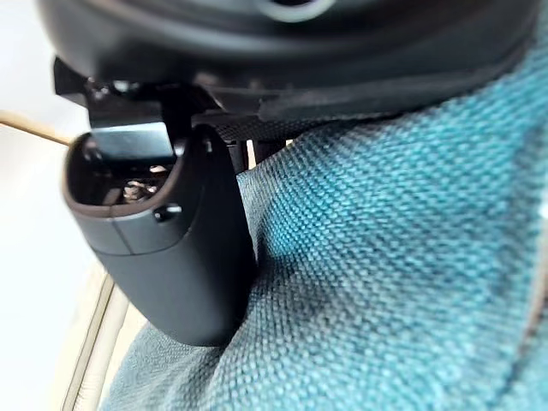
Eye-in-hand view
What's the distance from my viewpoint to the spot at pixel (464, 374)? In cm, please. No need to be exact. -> around 3 cm
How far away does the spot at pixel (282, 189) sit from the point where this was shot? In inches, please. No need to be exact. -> around 3 in
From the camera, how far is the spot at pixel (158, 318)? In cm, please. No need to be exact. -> around 7 cm
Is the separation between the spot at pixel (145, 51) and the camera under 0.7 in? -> no
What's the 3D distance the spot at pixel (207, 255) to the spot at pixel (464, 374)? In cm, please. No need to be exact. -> around 5 cm
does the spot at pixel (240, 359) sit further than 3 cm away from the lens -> yes
